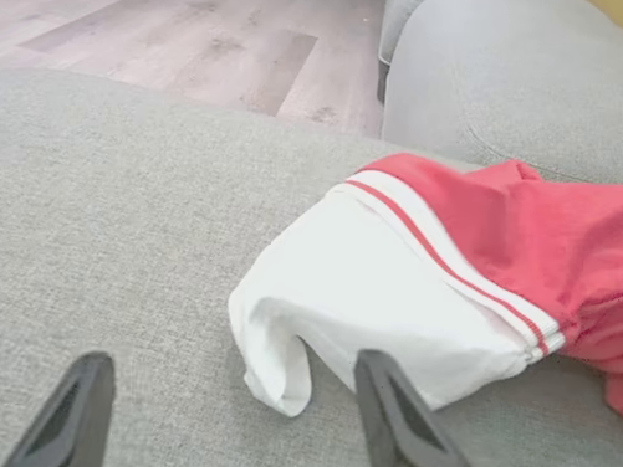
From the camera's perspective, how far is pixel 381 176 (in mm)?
245

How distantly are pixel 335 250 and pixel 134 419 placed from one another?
0.092m

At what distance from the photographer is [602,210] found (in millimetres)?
254

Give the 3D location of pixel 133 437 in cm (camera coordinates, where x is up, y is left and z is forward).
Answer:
(-6.7, 5.8, 18.8)

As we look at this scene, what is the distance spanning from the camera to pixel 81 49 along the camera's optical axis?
170.9 cm

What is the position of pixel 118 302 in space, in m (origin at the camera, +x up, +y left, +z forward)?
(-0.027, 0.078, 0.238)

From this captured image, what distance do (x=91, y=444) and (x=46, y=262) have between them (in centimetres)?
18.7

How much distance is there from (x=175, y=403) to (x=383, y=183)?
11.4cm

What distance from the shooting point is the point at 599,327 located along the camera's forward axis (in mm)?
229

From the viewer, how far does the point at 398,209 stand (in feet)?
0.773

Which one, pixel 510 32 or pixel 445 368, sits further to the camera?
pixel 510 32

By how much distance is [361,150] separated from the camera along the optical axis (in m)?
0.443

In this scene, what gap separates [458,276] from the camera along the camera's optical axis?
226 mm

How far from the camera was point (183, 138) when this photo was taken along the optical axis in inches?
15.52

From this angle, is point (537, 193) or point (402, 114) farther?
point (402, 114)

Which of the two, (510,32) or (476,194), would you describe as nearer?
(476,194)

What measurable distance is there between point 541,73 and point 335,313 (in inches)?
29.50

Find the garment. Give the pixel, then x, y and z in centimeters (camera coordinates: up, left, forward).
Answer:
(617,271), at (-1.5, -11.2, 23.8)
